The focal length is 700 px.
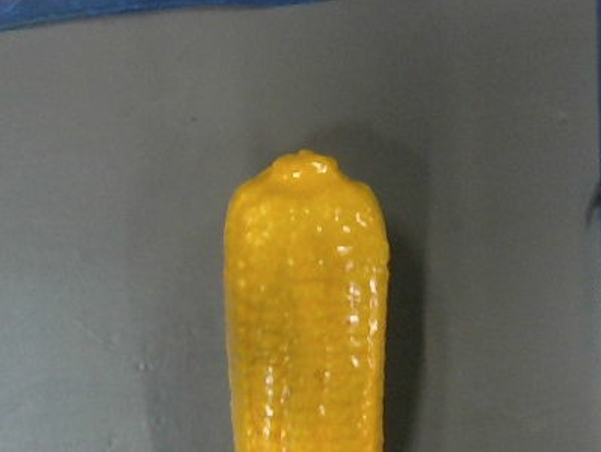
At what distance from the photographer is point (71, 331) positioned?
200mm

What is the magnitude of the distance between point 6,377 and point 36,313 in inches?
0.86

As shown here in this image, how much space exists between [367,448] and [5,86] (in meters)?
0.14

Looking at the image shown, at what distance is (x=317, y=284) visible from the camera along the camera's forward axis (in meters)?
0.17

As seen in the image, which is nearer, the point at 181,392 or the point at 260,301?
the point at 260,301

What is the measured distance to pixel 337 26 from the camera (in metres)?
0.19

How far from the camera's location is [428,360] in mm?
209

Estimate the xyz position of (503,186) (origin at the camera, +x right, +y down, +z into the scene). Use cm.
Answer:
(5.8, -1.1, 20.4)

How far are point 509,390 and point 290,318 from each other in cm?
8.5

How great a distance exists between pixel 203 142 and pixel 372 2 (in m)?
0.06

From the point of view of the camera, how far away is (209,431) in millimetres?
207

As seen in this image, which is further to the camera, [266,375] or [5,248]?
[5,248]

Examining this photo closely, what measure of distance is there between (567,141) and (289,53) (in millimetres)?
82

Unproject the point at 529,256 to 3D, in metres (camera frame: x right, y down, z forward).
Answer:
(0.066, 0.009, 0.207)

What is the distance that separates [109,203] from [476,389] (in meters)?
0.12

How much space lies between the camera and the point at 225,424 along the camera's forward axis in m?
0.21

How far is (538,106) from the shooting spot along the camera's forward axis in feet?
0.66

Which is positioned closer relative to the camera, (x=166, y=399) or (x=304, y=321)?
(x=304, y=321)

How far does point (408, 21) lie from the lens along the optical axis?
196 mm

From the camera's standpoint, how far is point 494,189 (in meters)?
0.20

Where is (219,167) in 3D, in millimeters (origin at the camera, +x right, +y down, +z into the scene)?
(-23, -17, 197)
